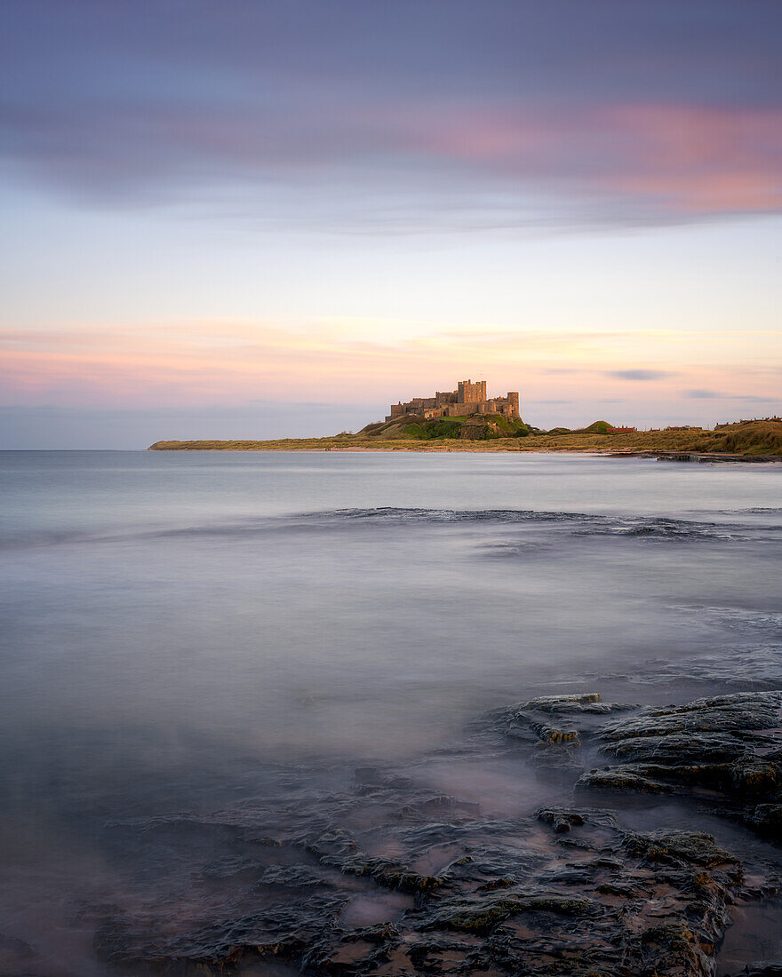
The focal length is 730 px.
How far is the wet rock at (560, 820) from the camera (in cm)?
387.7
